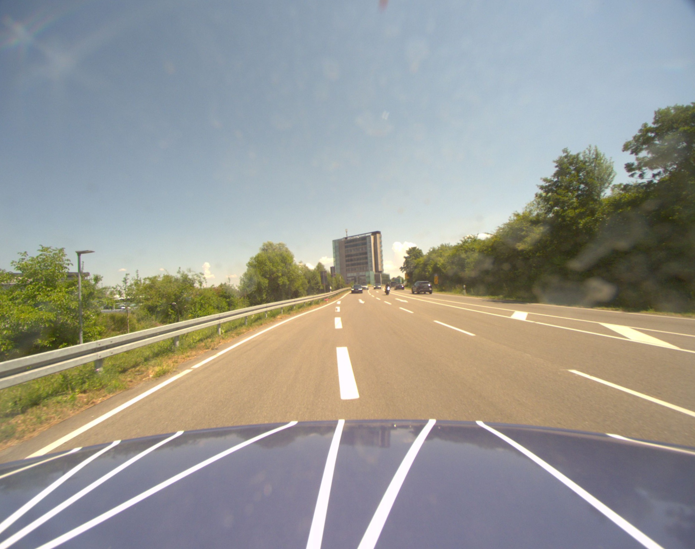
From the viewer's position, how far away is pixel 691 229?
46.8ft

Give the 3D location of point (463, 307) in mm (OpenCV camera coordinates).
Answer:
(6951, 2025, 16117)

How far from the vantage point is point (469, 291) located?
3129 centimetres

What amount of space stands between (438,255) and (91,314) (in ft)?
166

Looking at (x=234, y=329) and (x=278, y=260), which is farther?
(x=278, y=260)

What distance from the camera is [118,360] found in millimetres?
4543

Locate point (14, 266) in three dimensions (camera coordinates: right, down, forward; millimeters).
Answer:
(-13042, -291, 10245)

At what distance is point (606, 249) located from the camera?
1620 cm

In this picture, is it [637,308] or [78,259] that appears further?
[637,308]

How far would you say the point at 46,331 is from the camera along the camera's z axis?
1051 centimetres

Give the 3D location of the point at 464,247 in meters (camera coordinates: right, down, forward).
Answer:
(16.57, -3.68, 38.73)

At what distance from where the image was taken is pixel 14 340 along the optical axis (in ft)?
35.4

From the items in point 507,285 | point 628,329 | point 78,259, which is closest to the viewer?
point 628,329

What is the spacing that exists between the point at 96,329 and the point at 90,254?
4.04m

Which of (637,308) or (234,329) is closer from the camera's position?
(234,329)

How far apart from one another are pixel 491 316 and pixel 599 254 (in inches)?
403

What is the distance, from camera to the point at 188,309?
23.5m

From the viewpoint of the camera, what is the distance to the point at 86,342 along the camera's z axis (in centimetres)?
1217

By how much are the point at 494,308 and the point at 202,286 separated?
20688 millimetres

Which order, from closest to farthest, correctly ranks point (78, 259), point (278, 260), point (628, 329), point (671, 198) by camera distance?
1. point (628, 329)
2. point (78, 259)
3. point (671, 198)
4. point (278, 260)

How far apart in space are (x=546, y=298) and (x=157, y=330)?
27258 mm

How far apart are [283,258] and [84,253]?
3147 centimetres

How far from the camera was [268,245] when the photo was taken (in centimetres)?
4516
